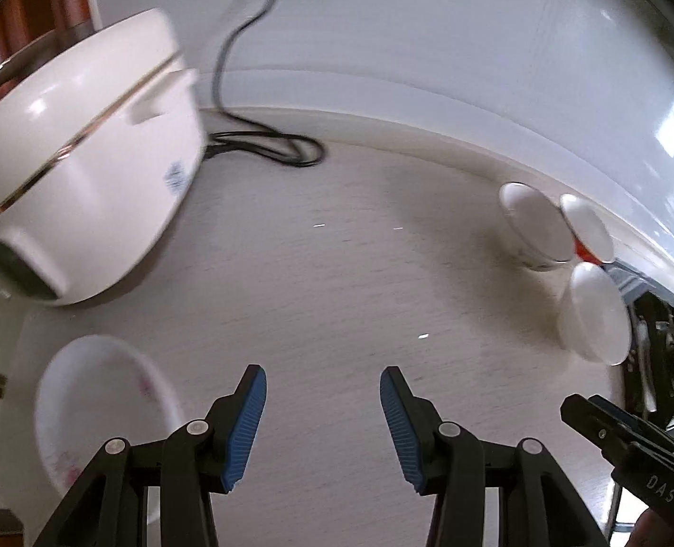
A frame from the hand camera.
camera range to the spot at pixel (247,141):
0.344 m
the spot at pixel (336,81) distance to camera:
0.298 m
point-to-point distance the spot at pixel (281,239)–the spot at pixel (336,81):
0.206 m
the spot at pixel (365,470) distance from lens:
0.181 m
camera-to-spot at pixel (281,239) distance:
0.279 m
